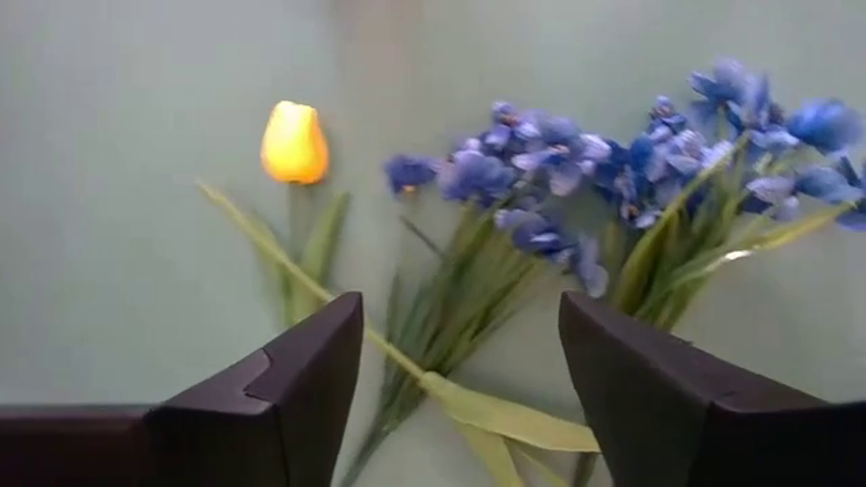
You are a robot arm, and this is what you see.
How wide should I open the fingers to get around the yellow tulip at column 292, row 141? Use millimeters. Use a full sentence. Side to side, the width of the yellow tulip at column 292, row 141 is about 33 mm.
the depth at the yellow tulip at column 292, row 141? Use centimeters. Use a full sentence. The range from the camera to the yellow tulip at column 292, row 141 is 23.9 cm.
